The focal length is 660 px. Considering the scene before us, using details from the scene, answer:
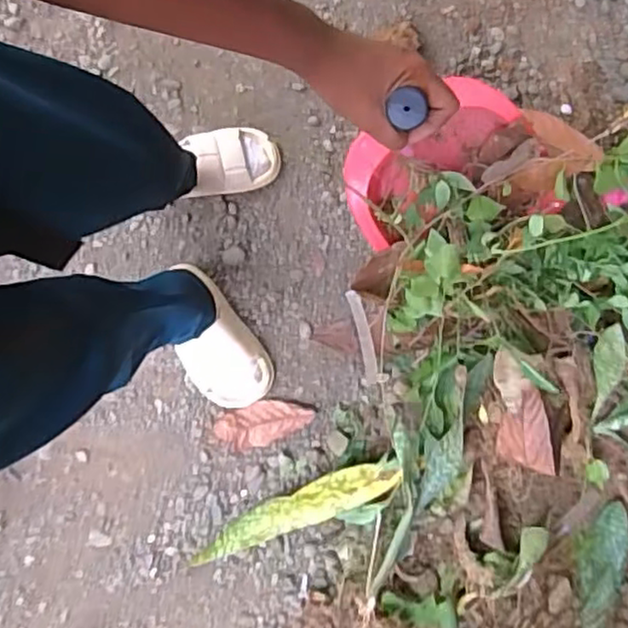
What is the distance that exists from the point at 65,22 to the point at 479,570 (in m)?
1.09

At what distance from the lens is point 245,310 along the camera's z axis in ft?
3.56

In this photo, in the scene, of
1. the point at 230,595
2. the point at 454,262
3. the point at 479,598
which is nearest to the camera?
the point at 454,262

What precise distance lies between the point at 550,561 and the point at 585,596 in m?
0.06

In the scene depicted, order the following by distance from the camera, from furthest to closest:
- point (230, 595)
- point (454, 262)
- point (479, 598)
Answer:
point (230, 595), point (479, 598), point (454, 262)

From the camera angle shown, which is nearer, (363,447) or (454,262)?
(454,262)

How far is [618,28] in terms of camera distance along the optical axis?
96.3 cm

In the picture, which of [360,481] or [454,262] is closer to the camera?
[454,262]

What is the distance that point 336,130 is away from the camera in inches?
41.66

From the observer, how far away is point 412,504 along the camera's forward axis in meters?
1.01

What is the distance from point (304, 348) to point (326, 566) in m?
0.30

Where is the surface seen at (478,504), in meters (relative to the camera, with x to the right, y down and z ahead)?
(0.248, 0.263, 1.022)

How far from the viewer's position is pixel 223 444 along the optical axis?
109.5cm

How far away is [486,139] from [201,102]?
484 mm

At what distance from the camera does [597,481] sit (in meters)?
0.95

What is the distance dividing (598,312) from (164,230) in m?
0.69

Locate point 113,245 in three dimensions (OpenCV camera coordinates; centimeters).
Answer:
(-31.5, -12.3, 112.2)

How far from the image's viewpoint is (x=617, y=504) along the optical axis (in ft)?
3.20

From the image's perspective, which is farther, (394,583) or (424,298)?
(394,583)

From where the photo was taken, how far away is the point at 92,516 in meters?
1.12

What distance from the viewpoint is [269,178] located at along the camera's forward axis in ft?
3.52

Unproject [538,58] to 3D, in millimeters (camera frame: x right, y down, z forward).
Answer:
(375, -424, 997)

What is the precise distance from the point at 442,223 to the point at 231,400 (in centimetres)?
42.3
